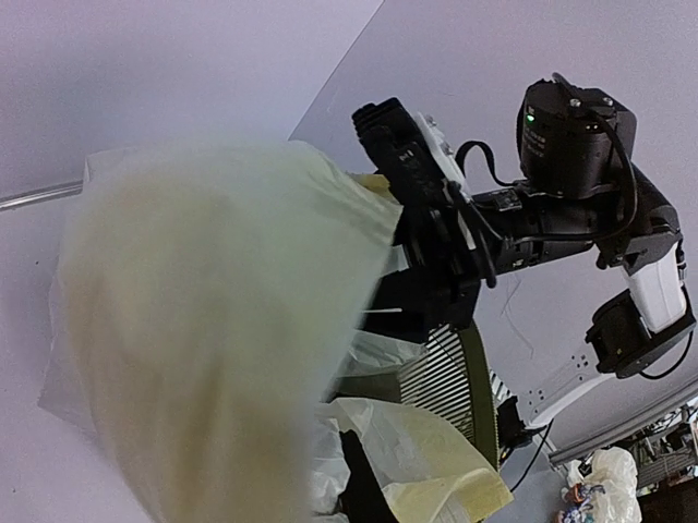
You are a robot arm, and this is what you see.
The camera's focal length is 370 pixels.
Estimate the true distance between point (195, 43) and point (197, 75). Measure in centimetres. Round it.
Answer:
7
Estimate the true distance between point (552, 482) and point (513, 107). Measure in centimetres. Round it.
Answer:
84
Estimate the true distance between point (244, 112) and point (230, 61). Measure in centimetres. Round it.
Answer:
15
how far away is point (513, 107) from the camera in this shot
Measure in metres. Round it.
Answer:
0.61
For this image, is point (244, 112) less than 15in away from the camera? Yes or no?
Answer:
no
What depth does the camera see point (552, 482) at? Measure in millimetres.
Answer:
666
